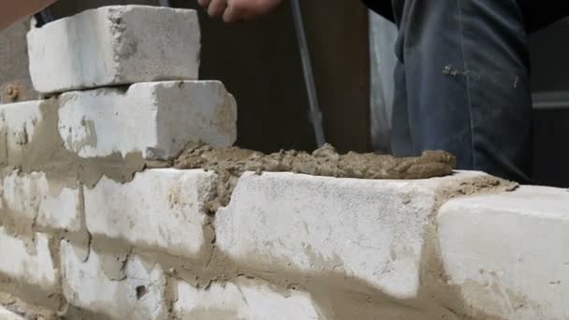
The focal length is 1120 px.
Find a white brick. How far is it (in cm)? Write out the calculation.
Location: (333, 226)
Endpoints: (215, 221), (483, 176)
Apparent size = √((483 - 215)² + (221 - 176)²) = 272 px
True size ≈ 25.0 cm
Distance from the camera = focal length · true size / apparent size = 1120 · 25.0 / 272 = 102.9 cm
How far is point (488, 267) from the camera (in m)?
0.897
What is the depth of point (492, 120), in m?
1.135
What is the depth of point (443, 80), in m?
1.158
